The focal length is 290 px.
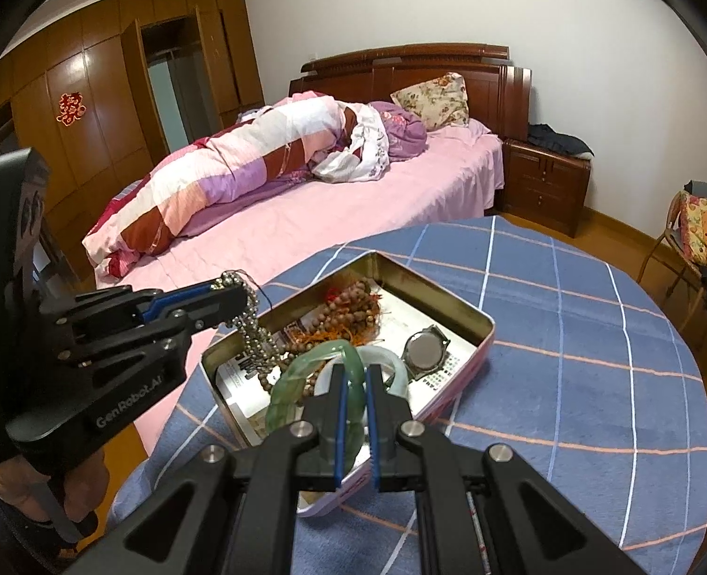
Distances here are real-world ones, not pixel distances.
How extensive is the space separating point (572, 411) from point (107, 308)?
339 mm

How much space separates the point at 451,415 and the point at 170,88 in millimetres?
3927

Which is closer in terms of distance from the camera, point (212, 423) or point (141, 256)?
point (212, 423)

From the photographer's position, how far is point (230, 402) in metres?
0.216

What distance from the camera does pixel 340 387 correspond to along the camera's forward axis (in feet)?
0.336

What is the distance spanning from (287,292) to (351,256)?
3.62 inches

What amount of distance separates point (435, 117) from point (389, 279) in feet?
4.910

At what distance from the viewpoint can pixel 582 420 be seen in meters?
0.164

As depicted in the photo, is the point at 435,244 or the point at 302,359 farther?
the point at 435,244

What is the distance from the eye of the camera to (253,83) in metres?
2.456

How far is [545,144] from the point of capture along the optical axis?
123.5 cm

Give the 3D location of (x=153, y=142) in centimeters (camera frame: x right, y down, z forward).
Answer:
(-173.3, -128.6, 182.4)

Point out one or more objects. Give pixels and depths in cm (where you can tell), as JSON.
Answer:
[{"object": "watch", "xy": [424, 348], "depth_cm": 23.1}, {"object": "green jade bangle", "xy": [305, 374]}, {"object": "open metal tin", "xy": [436, 289], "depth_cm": 24.8}, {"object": "silver bead necklace", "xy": [253, 336]}]

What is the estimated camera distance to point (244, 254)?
690 millimetres

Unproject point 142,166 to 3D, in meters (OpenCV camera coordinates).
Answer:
(-1.892, -1.113, 1.906)

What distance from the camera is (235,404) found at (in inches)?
8.47

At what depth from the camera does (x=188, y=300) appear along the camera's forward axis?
0.133m

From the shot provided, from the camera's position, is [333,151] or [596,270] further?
[333,151]
